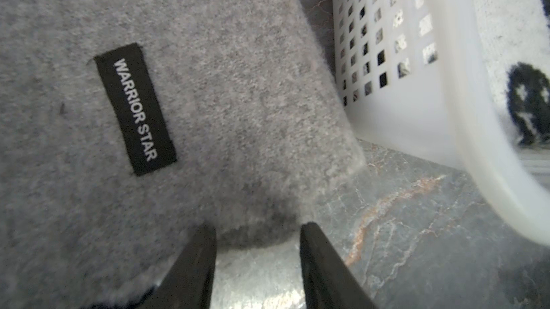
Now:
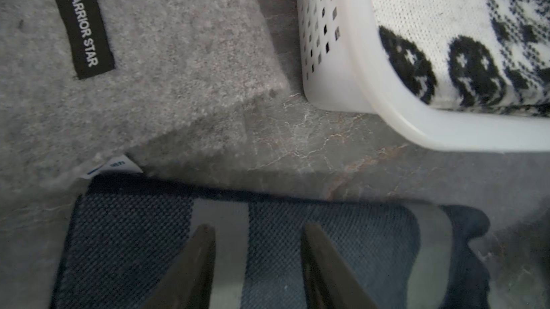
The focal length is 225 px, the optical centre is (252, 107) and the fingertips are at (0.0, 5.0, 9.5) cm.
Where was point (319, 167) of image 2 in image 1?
[350, 201]
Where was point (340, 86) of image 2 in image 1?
[398, 129]
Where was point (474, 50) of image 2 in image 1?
[535, 80]
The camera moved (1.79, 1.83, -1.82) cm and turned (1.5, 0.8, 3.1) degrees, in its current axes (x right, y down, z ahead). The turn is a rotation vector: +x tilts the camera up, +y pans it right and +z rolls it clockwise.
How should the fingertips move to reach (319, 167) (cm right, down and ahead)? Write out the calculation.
Same point in image 1: (350, 201)
Lens distortion: small
Corrected for the turn = (350, 201) rotated by (-1.5, -0.8, -3.1) degrees = (352, 202)
Shift in y = 202 − 167 = 35 px
Pixels from centre = 202 − 107 = 95 px
Depth = (focal length × move down − pixels from centre × move ahead) / shift = (225 × 1.83 − 95 × (-1.82)) / 35 = (411.75 − (-172.9)) / 35 = 584.65 / 35 = 16.7 cm
Right of the camera ≈ 5.0 cm
Down from the camera ≈ 4.2 cm
From the fingertips = (right, down, depth) − fingertips = (5.0, 4.2, 16.7) − (0.0, 5.0, 9.5) = (5.0, -0.8, 7.2) cm
Would closing now pinch that exact spot? no
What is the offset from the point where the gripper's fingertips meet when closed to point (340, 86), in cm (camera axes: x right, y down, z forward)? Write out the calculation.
Same point in image 1: (398, 129)
Lens distortion: small
Corrected for the turn = (398, 129) rotated by (-1.5, -0.8, -3.1) degrees = (395, 127)
Shift in x = 395 − 340 = 55 px
Pixels from centre = 395 − 252 = 143 px
Depth = (focal length × move right − pixels from centre × move ahead) / shift = (225 × 1.79 − 143 × (-1.82)) / 55 = (402.75 − (-260.26)) / 55 = 663.01 / 55 = 12.1 cm
Right of the camera = (x − centre x) × depth / focal length = (340 − 252) × 12.1 / 225 = 4.7 cm
Down from the camera = (y − centre y) × depth / focal length = (86 − 107) × 12.1 / 225 = -1.1 cm
From the fingertips = (right, down, depth) − fingertips = (4.7, -1.1, 12.1) − (0.0, 5.0, 9.5) = (4.7, -6.1, 2.6) cm
Would closing now pinch that exact spot? no
